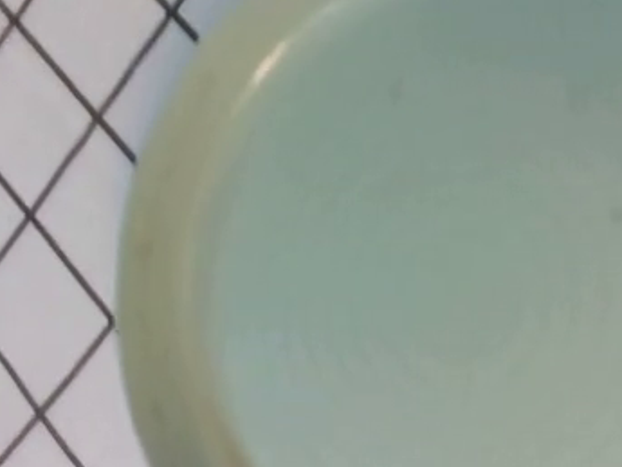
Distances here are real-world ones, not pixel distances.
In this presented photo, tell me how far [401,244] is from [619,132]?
0.070 meters

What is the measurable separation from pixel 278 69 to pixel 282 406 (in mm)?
107

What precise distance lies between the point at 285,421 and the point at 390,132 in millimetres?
96

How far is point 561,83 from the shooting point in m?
0.304

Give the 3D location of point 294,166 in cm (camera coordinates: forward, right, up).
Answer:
(34.3, -0.5, 2.1)

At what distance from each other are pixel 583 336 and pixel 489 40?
0.088 meters

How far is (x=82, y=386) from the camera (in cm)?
40.4

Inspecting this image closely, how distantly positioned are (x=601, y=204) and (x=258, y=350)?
117 millimetres

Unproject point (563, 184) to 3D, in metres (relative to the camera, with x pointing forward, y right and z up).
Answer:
(0.303, 0.070, 0.013)

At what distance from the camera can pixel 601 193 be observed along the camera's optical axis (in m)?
0.298

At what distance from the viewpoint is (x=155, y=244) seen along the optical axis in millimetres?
353

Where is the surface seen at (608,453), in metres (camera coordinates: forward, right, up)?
(0.294, 0.081, -0.060)

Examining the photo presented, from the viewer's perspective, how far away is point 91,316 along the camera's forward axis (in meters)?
0.401

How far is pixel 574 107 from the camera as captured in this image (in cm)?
30.2

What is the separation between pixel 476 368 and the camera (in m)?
0.313

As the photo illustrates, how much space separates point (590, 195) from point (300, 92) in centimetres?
9.7

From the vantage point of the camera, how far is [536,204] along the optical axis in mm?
306

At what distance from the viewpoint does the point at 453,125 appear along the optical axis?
12.52 inches
